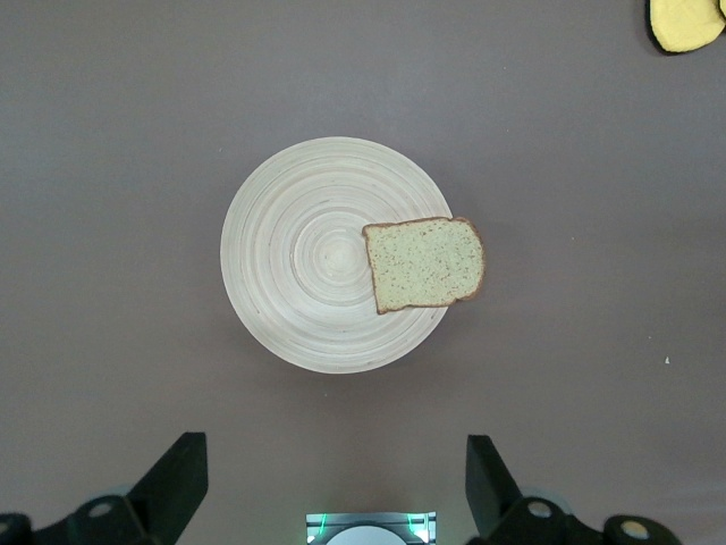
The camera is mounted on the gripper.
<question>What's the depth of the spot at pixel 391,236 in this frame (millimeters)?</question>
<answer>The estimated depth of the spot at pixel 391,236 from the camera is 544 mm.</answer>
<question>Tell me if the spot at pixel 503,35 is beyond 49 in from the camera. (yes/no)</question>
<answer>no</answer>
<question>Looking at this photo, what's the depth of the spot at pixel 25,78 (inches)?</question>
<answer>The z-distance from the camera to the spot at pixel 25,78 is 21.4 in.</answer>
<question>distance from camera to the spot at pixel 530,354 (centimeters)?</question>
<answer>The distance between the lens and the spot at pixel 530,354 is 61.4 cm.</answer>
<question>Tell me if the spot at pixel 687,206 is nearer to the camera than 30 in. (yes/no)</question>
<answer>yes</answer>
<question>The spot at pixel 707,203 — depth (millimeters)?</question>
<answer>In this image, the depth of the spot at pixel 707,203 is roughly 574 mm.</answer>
